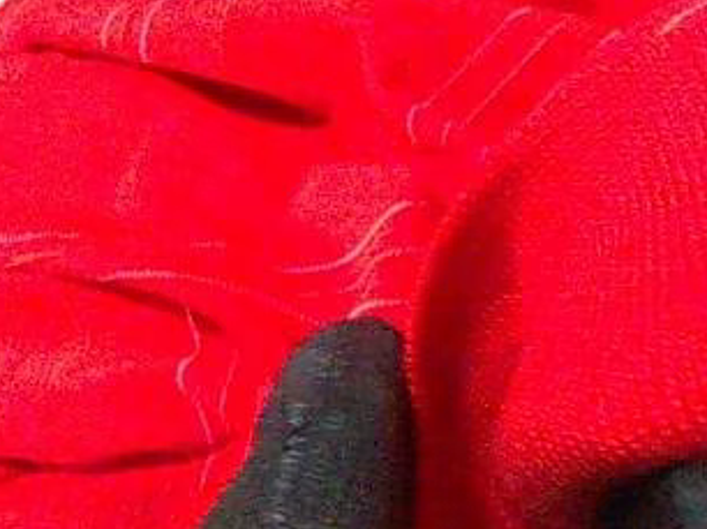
**Question:** What's the depth to the sweater @ (551, 271)? A rough figure will do.
**Answer:** 3 inches

**Question:** What's the depth to the surface at (135, 370)? A rough figure will do.
**Answer:** 5 inches

**Question:** What's the depth to the surface at (527, 54)? A rough figure will do.
**Answer:** 6 inches

**Question:** What's the depth to the surface at (317, 130)? A rough figure will do.
**Answer:** 6 inches

**Question:** What's the depth to the surface at (95, 213)? A rough figure will do.
**Answer:** 6 inches

